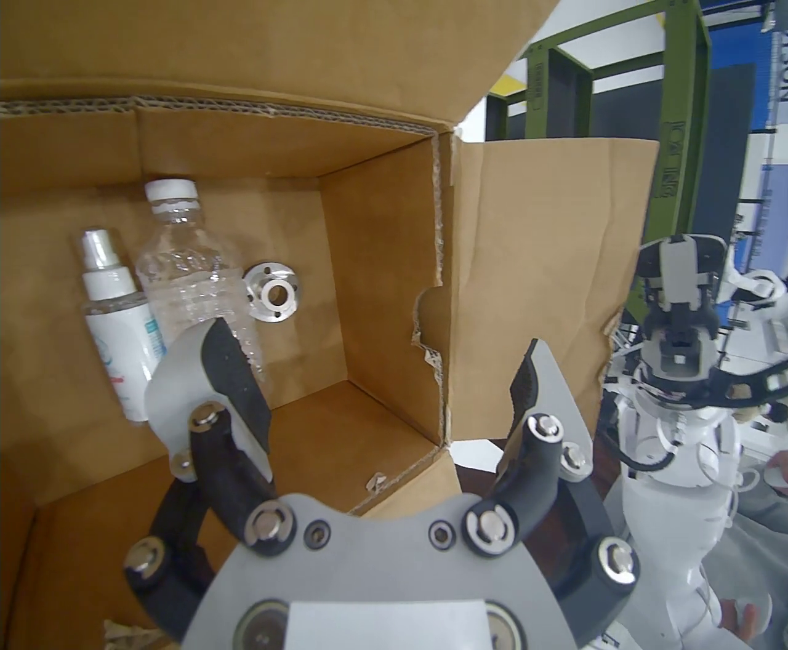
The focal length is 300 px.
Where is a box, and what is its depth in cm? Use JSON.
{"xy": [436, 294], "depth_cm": 19.9}
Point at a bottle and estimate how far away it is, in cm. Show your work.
Pixel: (121, 324)
Edge pixels: (92, 335), (150, 311)
Apparent size = sqrt((150 - 92)^2 + (335 - 311)^2) = 63 px
Actual size: about 3.8 cm
Distance from the camera = focal length * actual size / apparent size = 300 * 3.8 / 63 = 18.1 cm
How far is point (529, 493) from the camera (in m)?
0.065
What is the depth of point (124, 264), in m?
0.198
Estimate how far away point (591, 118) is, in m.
0.935
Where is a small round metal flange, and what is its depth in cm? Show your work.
Pixel: (272, 283)
Edge pixels: (268, 261), (279, 321)
Apparent size = sqrt((279 - 268)^2 + (321 - 261)^2) = 61 px
Actual size: about 5.2 cm
Distance from the camera = focal length * actual size / apparent size = 300 * 5.2 / 61 = 25.6 cm
